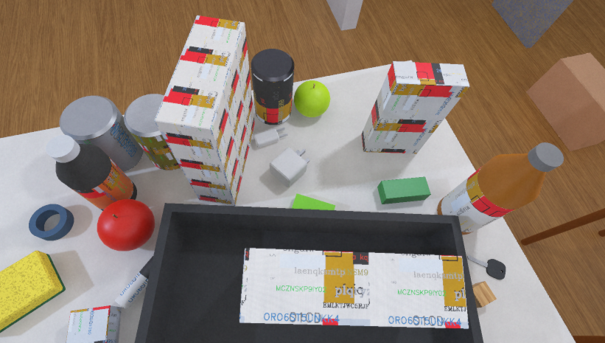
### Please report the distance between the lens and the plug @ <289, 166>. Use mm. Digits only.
519

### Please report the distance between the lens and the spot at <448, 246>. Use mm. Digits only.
460

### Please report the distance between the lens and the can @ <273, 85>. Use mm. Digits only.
493

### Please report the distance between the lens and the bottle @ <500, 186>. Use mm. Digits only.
401

